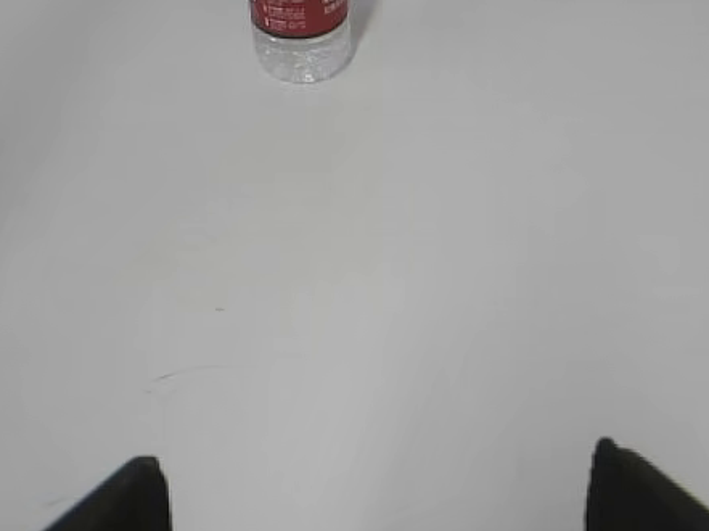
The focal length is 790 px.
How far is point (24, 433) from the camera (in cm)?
36.6
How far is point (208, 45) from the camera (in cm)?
53.4
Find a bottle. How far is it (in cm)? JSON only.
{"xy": [298, 13], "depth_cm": 47.2}
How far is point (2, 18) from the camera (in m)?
0.549
